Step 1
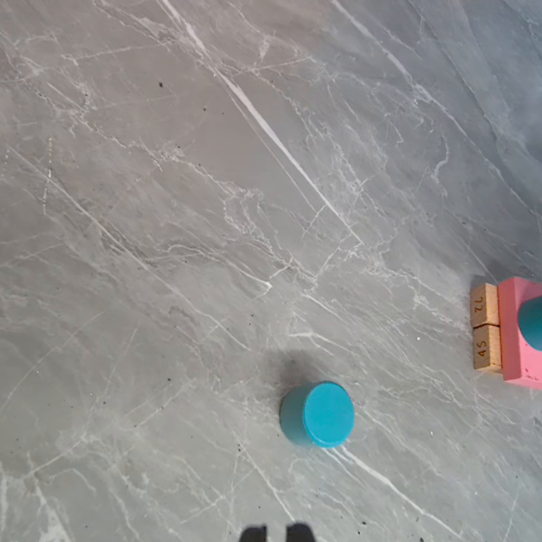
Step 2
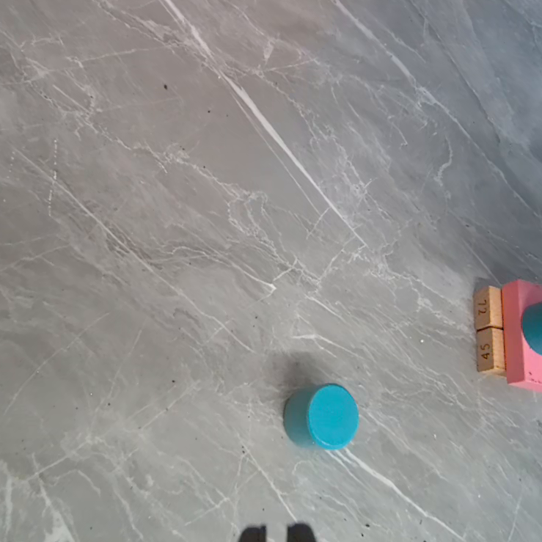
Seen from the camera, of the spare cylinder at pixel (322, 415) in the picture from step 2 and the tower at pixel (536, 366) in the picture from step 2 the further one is the tower.
